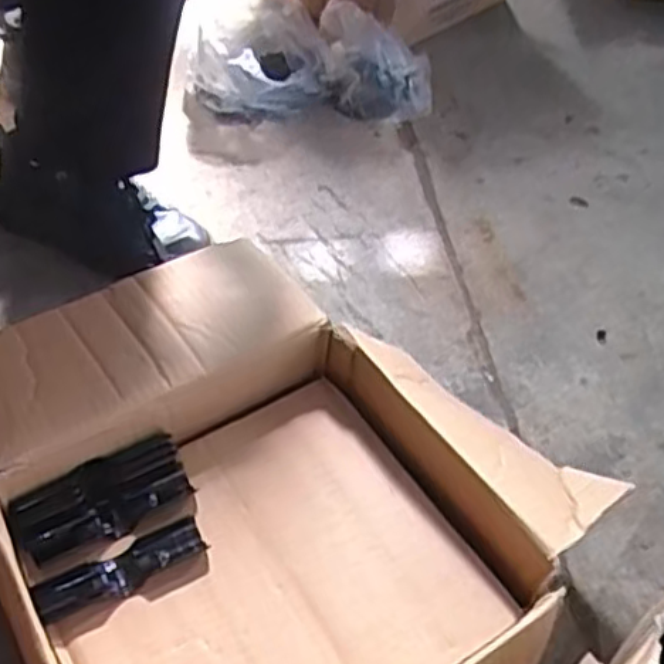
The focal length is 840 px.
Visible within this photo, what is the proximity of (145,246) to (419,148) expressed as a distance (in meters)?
0.418

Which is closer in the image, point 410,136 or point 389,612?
point 389,612

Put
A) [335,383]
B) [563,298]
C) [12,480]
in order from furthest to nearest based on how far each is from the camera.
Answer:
[563,298] → [335,383] → [12,480]

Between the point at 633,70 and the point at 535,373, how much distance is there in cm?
66.9

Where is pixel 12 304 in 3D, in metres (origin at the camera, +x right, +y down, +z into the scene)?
(-0.343, -0.030, 0.890)

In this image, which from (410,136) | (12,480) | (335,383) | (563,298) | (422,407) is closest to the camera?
(12,480)

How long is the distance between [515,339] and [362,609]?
0.392m

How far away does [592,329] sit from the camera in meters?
0.929

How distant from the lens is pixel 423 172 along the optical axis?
3.601ft

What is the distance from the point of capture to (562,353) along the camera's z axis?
2.957 ft

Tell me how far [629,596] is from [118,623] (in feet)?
1.425

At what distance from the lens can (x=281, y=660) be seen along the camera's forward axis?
0.587 meters

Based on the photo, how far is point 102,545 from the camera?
0.627 m

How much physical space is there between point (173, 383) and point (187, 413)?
0.100 feet

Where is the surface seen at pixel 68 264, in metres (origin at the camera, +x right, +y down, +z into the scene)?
(-0.290, -0.074, 0.916)

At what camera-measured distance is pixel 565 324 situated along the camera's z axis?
933mm

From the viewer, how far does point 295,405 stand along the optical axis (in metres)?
0.732

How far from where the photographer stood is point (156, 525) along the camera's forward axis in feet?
2.096

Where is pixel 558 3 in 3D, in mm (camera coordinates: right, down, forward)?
(388, -564, 1442)

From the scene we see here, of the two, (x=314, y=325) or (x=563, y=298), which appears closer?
(x=314, y=325)

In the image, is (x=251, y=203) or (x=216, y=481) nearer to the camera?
(x=216, y=481)

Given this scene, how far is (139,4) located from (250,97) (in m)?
0.385

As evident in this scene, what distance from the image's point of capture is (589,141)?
1.169m
